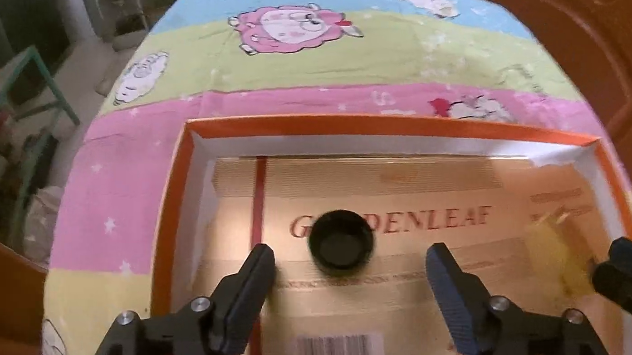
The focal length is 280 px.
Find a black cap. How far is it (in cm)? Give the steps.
Location: (340, 238)
Edge pixels: (326, 212), (355, 269)
Span in the image = sqrt((355 - 326)^2 + (269 - 212)^2) = 64 px
Physical span ≈ 2.8 cm
Distance = focal length * physical span / span in the image = 280 * 2.8 / 64 = 12.2 cm
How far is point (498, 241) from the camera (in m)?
0.140
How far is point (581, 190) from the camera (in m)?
0.167
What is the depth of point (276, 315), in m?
0.106
